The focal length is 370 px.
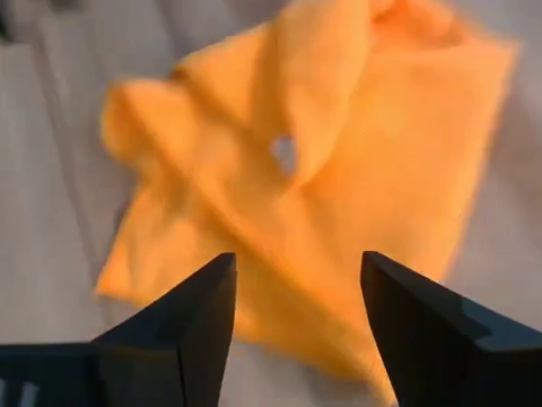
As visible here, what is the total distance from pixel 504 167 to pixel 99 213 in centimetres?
23.2

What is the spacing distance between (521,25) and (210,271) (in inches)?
9.16

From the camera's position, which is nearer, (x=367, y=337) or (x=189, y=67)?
(x=367, y=337)

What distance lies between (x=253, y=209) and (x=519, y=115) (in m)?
0.153

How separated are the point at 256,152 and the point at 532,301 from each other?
0.157 meters

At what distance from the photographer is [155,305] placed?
0.235ft

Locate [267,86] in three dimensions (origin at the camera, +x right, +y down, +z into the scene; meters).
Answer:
(-0.002, -0.068, 0.212)

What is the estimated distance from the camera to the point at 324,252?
19.5cm

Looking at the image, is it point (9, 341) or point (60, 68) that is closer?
point (9, 341)

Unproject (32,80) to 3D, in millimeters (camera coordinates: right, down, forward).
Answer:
(-176, -90, 266)

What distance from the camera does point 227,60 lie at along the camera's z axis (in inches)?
8.64

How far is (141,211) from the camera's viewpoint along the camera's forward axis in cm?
22.0

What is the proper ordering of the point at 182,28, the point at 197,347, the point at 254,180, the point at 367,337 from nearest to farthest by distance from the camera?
the point at 197,347
the point at 367,337
the point at 254,180
the point at 182,28

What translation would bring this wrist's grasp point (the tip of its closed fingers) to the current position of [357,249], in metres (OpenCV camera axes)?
(0.036, 0.005, 0.083)

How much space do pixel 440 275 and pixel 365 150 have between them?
76 millimetres

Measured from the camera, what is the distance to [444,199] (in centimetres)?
19.2

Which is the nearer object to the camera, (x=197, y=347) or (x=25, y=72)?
(x=197, y=347)

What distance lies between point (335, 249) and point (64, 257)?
0.163 m

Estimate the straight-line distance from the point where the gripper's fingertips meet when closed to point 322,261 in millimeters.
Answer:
87

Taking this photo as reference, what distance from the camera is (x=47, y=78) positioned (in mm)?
264

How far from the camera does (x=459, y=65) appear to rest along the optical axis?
0.201 metres

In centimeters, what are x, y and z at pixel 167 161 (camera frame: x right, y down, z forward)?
(-6.3, -2.6, 22.2)

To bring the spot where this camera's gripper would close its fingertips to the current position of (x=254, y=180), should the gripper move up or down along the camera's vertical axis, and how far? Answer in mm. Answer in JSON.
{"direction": "up", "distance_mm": 32}

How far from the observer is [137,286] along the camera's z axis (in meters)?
0.208

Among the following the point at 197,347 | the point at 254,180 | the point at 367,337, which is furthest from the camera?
the point at 254,180

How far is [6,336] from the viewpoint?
0.214 metres

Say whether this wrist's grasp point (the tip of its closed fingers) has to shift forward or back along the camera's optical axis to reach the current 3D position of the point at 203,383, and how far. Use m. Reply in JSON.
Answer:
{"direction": "back", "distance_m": 0.037}
